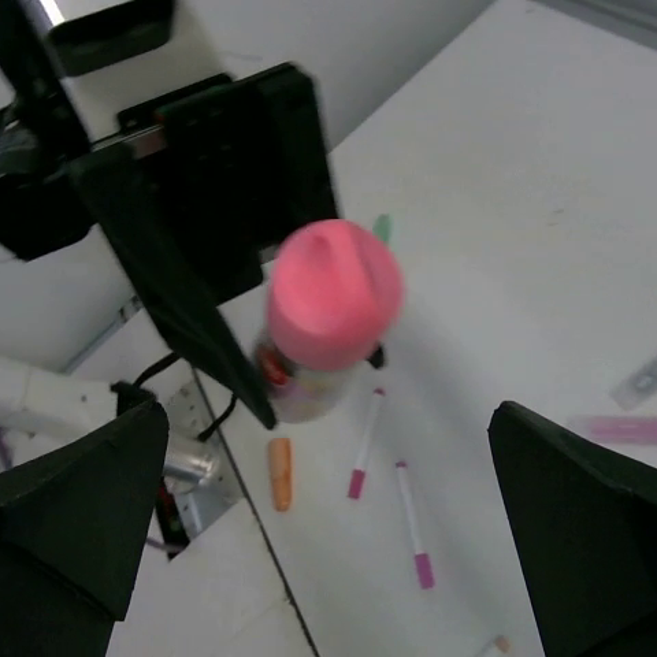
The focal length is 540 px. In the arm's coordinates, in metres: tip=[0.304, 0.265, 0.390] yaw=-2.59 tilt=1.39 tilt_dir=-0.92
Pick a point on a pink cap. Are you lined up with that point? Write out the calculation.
Pink cap: pixel (336, 293)
Spot straight below the gripper: (556, 560)
Offset right in the image: about 0.006 m (measured parallel to the ground, though from here the point appears left of the landing spot)
Offset up in the image: about 0.035 m
Image right, in the arm's axes = (cos(yaw), sin(yaw)) = (cos(-2.59), sin(-2.59)) = (-0.852, -0.524)
Image up, in the arm's axes = (-sin(yaw), cos(yaw)) = (0.524, -0.852)
Move = offset right * image right + offset up * image up = 0.006 * (-0.852, -0.524) + 0.035 * (0.524, -0.852) = (0.013, -0.033) m
Target = tip + move = (0.304, 0.265) + (0.013, -0.033) = (0.317, 0.232) m
Distance to move = sqrt(0.013^2 + (-0.033)^2) = 0.035 m
Lined up (within 0.02 m)? 0.035 >= 0.02, so no
